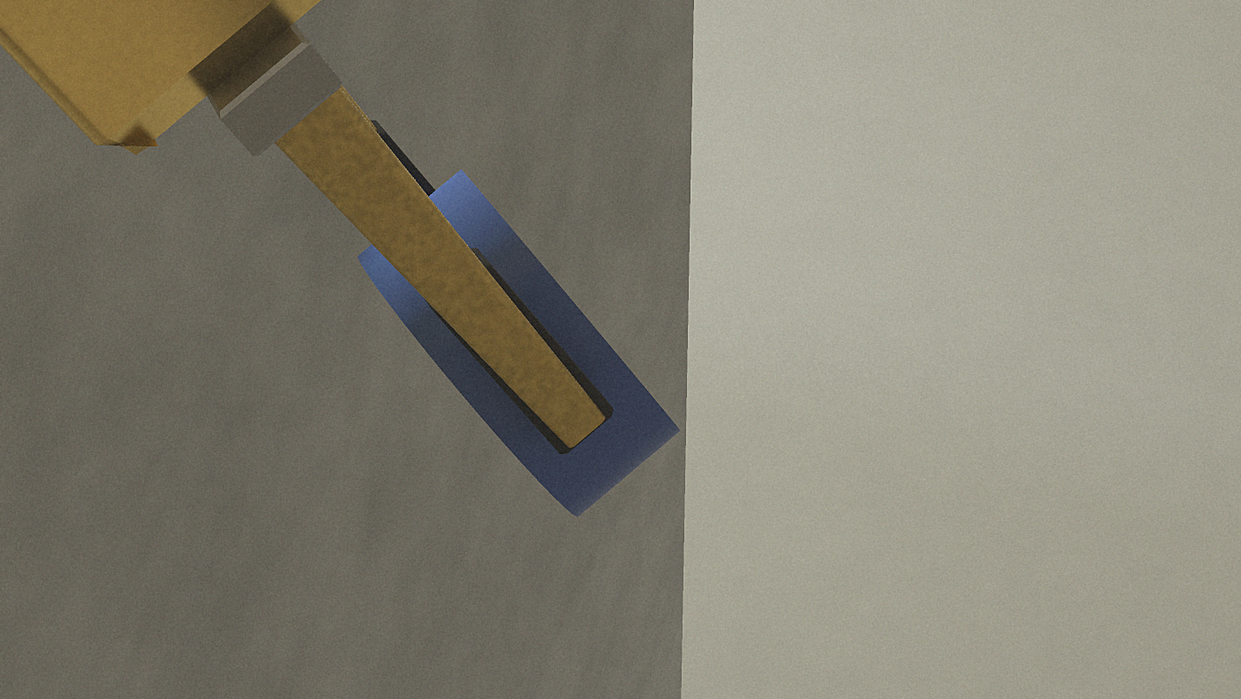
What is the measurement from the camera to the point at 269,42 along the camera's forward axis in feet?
0.671

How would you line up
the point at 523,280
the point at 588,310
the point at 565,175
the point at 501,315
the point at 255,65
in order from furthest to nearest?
the point at 588,310 > the point at 565,175 > the point at 523,280 > the point at 501,315 > the point at 255,65

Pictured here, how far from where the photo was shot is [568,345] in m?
0.270

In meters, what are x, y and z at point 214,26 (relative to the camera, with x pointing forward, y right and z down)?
(0.198, -0.039, -0.031)

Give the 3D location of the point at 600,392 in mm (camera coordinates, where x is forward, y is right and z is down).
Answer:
(273, -3, 6)

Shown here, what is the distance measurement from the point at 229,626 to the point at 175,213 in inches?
5.71

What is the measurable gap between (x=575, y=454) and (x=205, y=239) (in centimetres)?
28.0

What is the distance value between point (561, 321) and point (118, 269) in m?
0.255

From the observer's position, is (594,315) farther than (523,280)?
Yes

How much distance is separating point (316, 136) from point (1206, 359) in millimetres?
1591

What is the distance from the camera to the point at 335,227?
60.4 centimetres

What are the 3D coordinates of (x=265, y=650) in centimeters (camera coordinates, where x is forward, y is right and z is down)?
(63.3, -10.9, 9.2)

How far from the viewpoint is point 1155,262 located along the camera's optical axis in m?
1.826

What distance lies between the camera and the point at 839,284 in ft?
5.927

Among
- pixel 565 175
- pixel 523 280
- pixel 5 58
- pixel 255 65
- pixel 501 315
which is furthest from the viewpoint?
pixel 565 175

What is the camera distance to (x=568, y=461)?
27.7cm

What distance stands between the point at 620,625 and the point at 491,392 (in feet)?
2.481

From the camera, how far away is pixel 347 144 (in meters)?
0.230

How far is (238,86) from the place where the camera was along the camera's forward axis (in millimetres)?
201

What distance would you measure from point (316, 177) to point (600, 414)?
54mm

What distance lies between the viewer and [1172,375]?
1714mm

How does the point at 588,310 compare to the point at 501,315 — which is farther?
the point at 588,310
